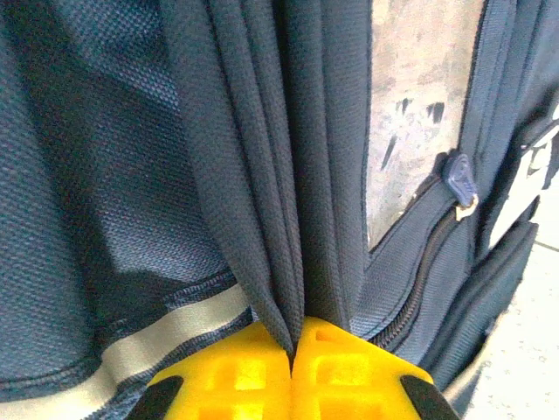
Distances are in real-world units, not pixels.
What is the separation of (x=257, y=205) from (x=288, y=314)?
0.081 ft

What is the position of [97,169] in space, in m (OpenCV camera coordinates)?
(-0.038, -0.008, 0.069)

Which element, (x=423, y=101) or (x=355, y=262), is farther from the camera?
(x=423, y=101)

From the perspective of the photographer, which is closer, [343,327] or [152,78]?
[152,78]

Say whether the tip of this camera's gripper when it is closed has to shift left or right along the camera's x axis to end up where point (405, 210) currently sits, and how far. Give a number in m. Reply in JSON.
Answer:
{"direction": "right", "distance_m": 0.055}

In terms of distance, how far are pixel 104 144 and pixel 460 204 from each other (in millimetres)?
175

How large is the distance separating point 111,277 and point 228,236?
0.103 ft

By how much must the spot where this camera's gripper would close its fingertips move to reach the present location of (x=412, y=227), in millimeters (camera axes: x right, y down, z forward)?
(59, -27, 67)

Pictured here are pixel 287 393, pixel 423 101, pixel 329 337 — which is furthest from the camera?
pixel 423 101

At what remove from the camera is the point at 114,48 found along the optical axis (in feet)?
0.212

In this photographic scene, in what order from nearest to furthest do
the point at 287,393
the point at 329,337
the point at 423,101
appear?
the point at 287,393 → the point at 329,337 → the point at 423,101

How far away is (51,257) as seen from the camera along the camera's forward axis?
0.206 feet

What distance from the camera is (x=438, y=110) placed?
151 mm

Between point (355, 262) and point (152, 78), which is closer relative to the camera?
point (152, 78)

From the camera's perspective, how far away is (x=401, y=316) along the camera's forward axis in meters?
0.161

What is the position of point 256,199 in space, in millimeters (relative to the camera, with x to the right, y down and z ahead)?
(-5, -2, 67)

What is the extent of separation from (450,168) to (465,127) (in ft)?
0.073

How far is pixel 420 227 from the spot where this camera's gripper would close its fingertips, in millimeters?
99

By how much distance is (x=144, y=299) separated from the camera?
0.267 ft

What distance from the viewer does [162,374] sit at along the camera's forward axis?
0.064 m

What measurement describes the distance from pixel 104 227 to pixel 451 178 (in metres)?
0.154

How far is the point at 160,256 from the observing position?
81 millimetres

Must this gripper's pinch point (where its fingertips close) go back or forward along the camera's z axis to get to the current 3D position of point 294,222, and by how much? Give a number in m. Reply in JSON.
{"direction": "back", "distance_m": 0.022}

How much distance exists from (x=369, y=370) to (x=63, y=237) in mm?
64

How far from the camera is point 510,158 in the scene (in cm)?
21.8

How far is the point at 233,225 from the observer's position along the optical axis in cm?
6.5

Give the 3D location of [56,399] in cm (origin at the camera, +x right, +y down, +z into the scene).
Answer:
(-4.6, 3.8, 6.8)
